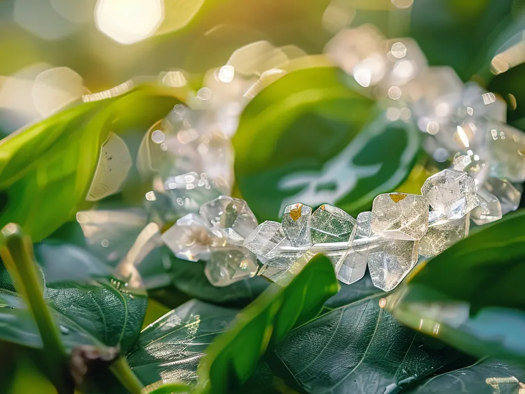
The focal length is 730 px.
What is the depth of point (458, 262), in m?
0.10
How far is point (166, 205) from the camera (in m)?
0.17
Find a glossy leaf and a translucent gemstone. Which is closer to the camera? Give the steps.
Glossy leaf: pixel (317, 145), depth: about 17.7 cm
Translucent gemstone: pixel (357, 251), depth: about 14.3 cm
Depths: 14.3 < 17.7
Closer to the camera: translucent gemstone
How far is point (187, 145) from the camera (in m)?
0.19
